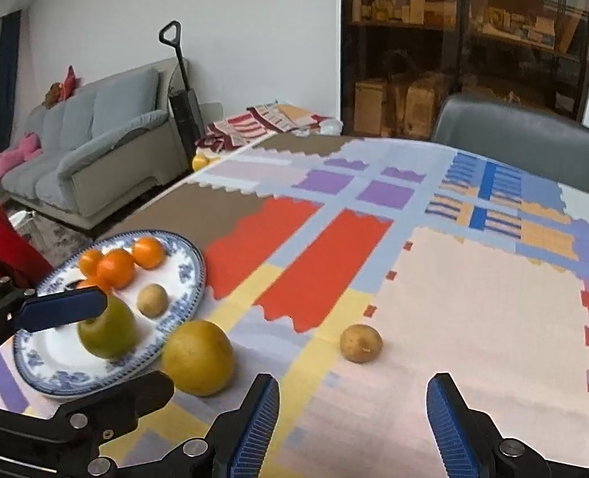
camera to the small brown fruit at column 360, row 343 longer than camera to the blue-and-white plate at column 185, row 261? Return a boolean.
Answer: false
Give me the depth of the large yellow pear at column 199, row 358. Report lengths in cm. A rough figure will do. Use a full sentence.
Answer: Seen from the camera, the large yellow pear at column 199, row 358 lies at a depth of 19 centimetres.
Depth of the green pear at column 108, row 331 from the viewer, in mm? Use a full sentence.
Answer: The camera sees the green pear at column 108, row 331 at a depth of 216 millimetres.
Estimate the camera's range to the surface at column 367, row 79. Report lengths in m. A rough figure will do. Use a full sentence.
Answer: Relative to the camera, the surface at column 367, row 79 sits at a depth of 1.23 metres.
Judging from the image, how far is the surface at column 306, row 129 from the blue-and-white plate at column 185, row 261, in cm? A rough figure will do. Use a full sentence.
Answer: The surface at column 306, row 129 and the blue-and-white plate at column 185, row 261 are 117 centimetres apart.
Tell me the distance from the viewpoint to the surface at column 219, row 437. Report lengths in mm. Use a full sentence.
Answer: The surface at column 219, row 437 appears at a camera distance of 80 millimetres.
